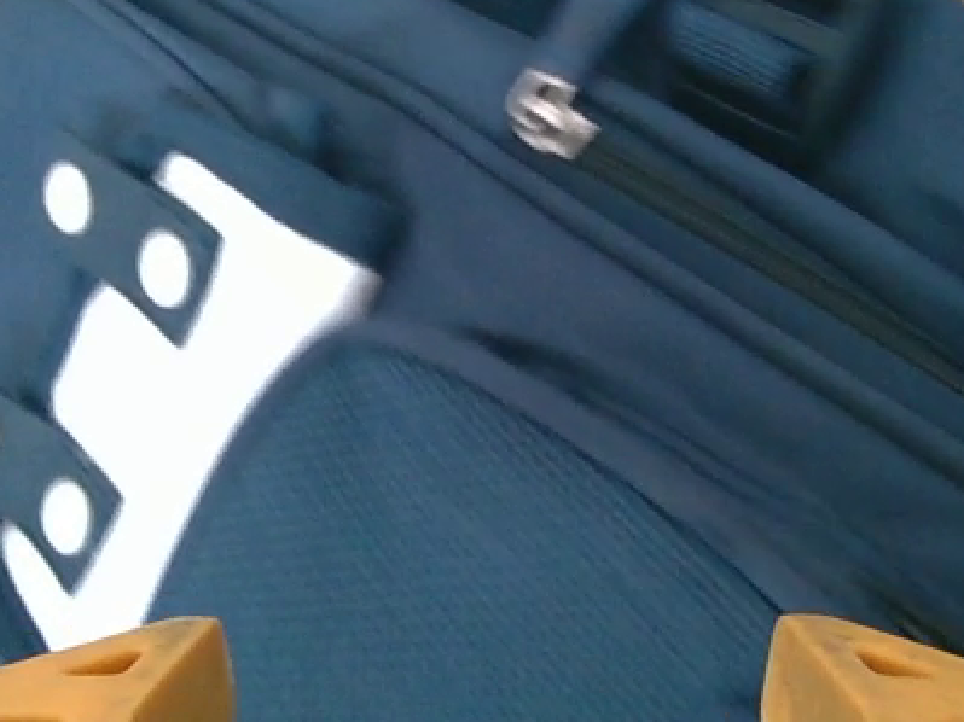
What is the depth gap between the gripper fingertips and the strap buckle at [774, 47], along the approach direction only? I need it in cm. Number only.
8.1
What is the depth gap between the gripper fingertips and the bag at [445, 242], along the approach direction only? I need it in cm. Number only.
7.9
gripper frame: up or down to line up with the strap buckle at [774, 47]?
up
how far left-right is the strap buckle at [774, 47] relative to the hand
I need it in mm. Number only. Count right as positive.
42
